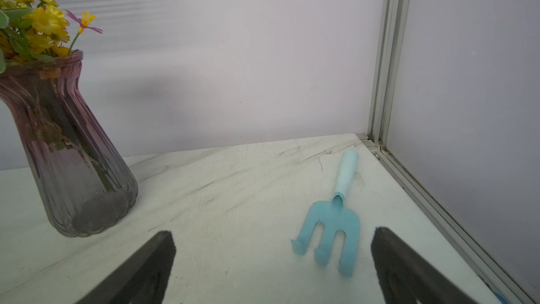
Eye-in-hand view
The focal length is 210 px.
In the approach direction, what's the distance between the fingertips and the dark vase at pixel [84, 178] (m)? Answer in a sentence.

Along the gripper's pointing direction, the dark vase at pixel [84, 178] lies ahead of the fingertips by 0.156 metres.

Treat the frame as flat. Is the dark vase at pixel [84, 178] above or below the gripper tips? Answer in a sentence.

The dark vase at pixel [84, 178] appears above the gripper tips in the frame.

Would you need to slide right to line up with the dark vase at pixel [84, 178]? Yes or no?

no

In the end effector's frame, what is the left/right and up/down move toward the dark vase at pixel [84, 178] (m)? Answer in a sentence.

To line the gripper up with the dark vase at pixel [84, 178] in its own frame, it should move 0.251 metres to the left and 0.102 metres down.

